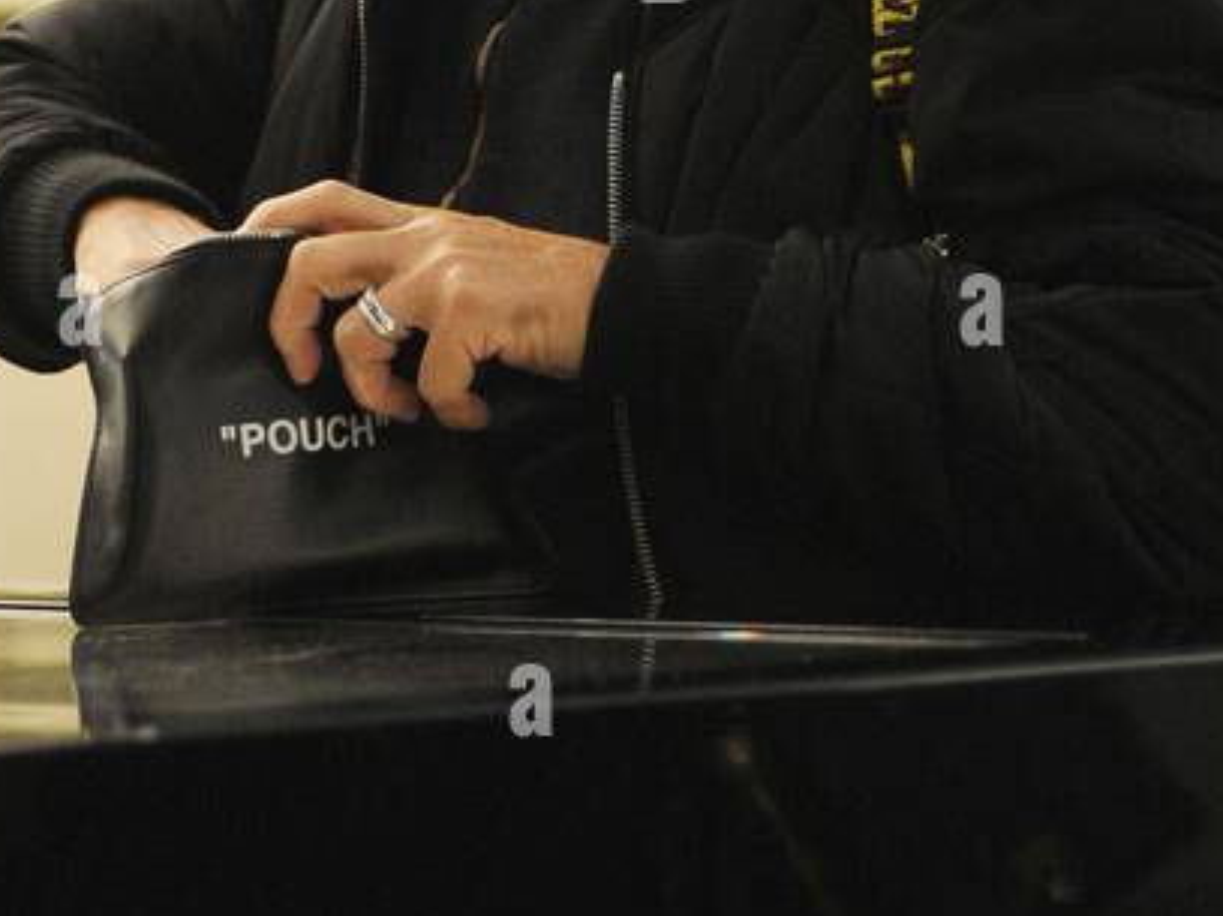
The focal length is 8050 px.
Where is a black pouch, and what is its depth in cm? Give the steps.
Position in the image: (259, 467)
Edges: (88, 361), (518, 587)
Size in pixels = sqrt((518 - 88)**2 + (587 - 361)**2) = 486 px
Real size ~ 19.2 cm
Depth = focal length * real size / size in pixels = 8050 * 19.2 / 486 = 318.0 cm
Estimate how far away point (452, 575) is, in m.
3.189
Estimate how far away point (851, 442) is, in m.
3.180
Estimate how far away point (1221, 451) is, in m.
3.222
